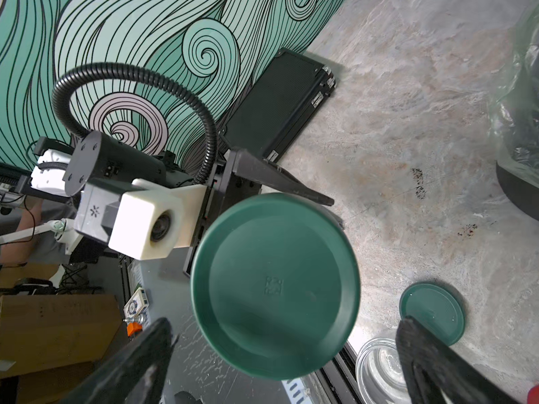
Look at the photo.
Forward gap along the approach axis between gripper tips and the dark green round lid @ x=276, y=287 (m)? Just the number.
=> 0.019
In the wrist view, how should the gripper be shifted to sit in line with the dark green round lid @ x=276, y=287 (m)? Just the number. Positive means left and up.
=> 0.002, 0.003
